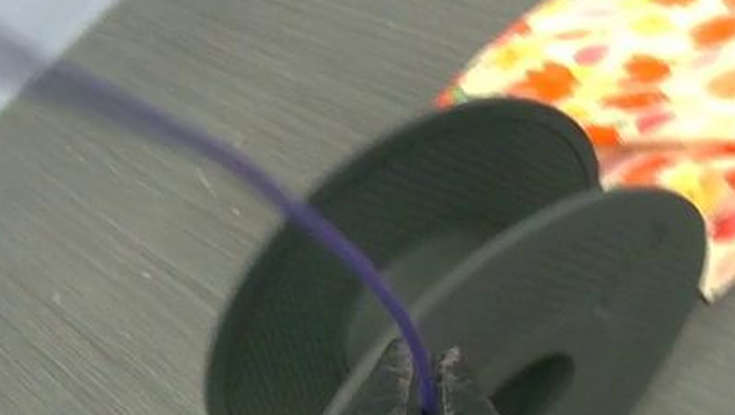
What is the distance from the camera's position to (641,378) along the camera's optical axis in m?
0.34

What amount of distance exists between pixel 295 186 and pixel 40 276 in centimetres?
19.7

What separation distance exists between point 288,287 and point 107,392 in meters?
0.27

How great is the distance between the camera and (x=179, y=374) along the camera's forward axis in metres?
0.48

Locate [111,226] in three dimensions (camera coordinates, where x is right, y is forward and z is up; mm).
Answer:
(-183, 582, -15)

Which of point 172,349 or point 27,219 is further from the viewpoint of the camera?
point 27,219

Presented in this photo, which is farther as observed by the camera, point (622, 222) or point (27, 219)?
point (27, 219)

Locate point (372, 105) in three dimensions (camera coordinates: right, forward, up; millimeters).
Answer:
(6, 564, 71)

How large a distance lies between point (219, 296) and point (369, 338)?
224 mm

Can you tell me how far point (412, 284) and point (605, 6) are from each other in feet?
0.99

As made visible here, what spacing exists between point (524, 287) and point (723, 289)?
20.8 centimetres

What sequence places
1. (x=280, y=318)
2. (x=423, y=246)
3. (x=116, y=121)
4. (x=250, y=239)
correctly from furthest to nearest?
(x=116, y=121) → (x=250, y=239) → (x=423, y=246) → (x=280, y=318)

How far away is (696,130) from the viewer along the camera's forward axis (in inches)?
15.67

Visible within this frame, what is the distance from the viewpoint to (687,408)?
363 mm

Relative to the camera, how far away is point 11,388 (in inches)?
20.55

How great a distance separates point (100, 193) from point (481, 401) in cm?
54.2

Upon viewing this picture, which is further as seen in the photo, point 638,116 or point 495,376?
point 638,116

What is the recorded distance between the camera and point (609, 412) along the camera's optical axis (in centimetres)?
34.1

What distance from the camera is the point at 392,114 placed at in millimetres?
552

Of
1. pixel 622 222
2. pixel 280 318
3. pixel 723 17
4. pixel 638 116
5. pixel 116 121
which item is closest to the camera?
pixel 622 222

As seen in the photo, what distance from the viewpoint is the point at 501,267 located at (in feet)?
0.73

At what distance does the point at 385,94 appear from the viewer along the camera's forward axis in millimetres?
566

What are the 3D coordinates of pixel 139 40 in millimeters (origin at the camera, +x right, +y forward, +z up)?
(-194, 711, 143)
